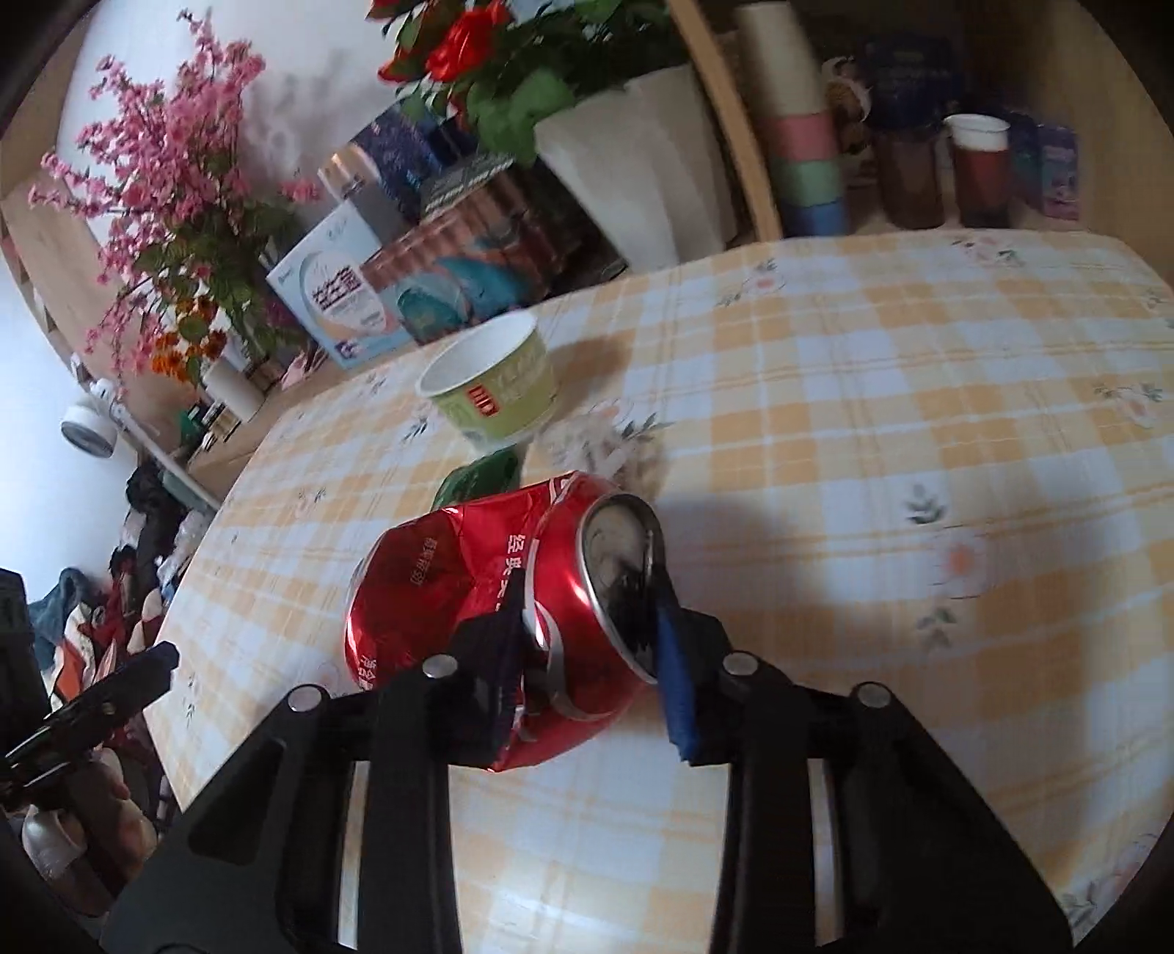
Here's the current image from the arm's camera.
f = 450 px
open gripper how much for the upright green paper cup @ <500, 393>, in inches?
Approximately 2.8in.
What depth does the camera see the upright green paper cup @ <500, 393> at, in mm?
Approximately 243mm.
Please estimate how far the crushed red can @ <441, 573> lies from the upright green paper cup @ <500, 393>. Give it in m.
Approximately 0.127m.
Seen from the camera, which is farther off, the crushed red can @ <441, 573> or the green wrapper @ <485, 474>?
The green wrapper.
